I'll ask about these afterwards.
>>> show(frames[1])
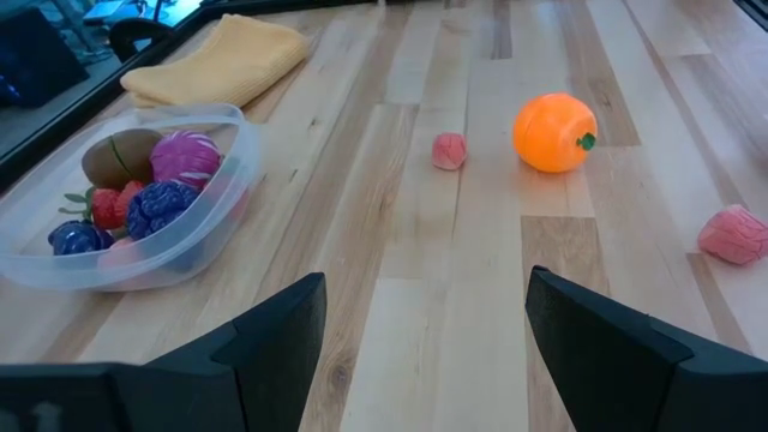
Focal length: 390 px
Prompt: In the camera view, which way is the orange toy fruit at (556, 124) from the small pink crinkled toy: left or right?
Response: Left

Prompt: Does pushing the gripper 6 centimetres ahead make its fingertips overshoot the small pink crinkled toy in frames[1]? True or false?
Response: False

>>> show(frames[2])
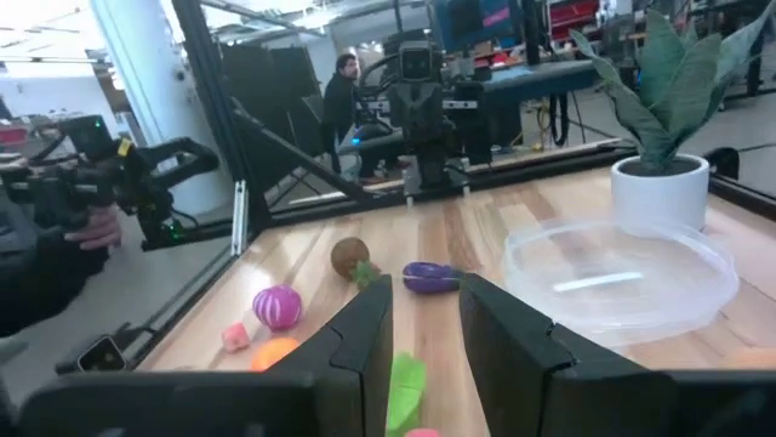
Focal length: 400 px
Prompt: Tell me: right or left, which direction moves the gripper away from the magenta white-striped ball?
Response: Right

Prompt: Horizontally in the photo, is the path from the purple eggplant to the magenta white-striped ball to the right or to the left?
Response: Left

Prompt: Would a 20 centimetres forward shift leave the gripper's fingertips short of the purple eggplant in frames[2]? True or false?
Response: True

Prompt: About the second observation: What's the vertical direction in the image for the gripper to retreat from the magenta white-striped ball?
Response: Up

